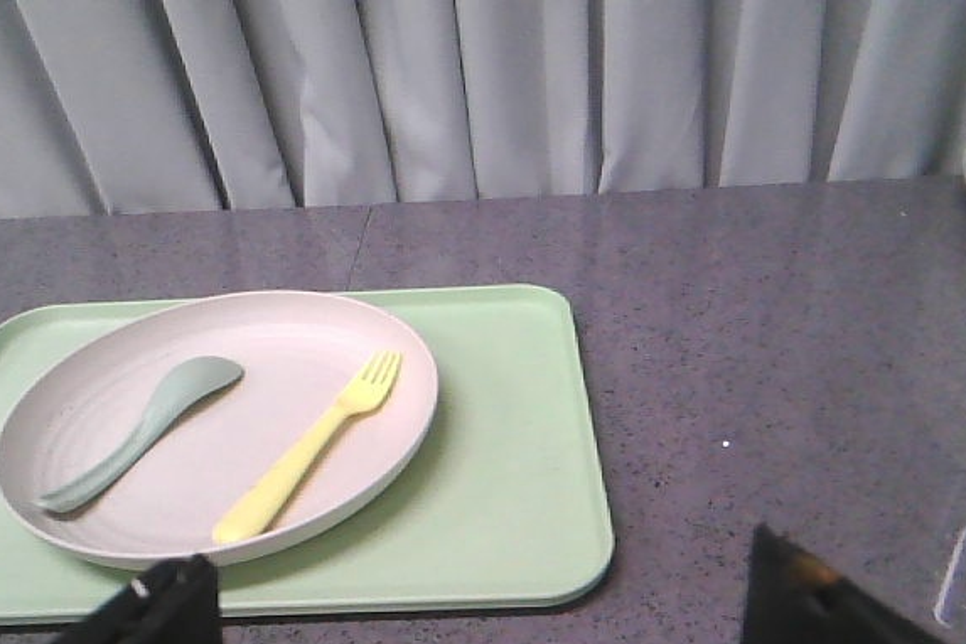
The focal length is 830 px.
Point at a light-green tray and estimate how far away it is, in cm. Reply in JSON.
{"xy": [493, 521], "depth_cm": 39.1}
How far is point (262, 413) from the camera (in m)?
0.473
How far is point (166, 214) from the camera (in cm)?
72.2
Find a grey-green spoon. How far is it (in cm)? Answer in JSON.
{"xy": [198, 378], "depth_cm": 47.6}
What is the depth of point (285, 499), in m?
0.408
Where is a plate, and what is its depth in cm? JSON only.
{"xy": [302, 344], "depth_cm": 52.0}
